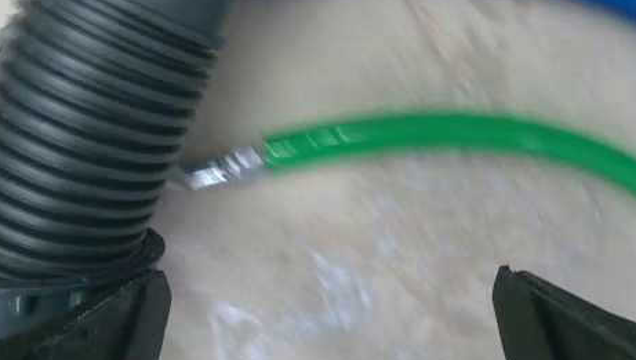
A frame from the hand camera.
Input: the depth at the point at 312,111?
A) 13 centimetres
B) 19 centimetres
C) 27 centimetres
D) 39 centimetres
Output: B
Input: Of the point at 311,40 and the point at 91,2, which is a longer way from the camera?
A) the point at 311,40
B) the point at 91,2
Output: A
Input: I want to know how far the point at 142,236 is from the camera.
A) 7 centimetres
B) 10 centimetres
C) 5 centimetres
D) 15 centimetres
Output: D
Input: How far does the camera sit from the point at 229,258?
A) 12 centimetres
B) 7 centimetres
C) 20 centimetres
Output: C
